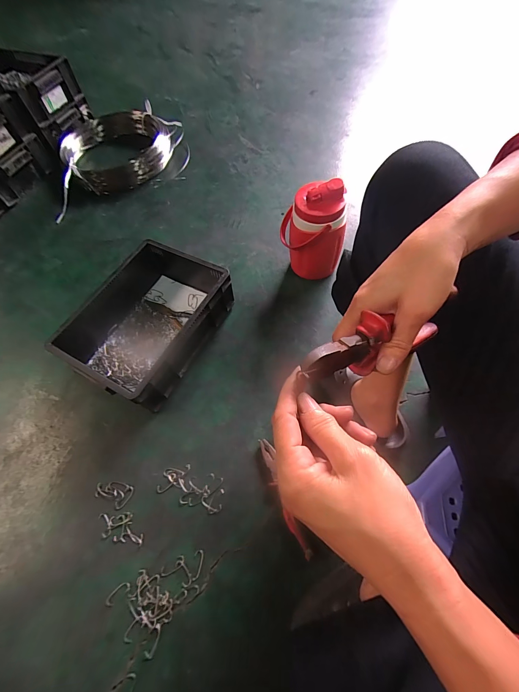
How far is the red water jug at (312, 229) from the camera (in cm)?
70.1
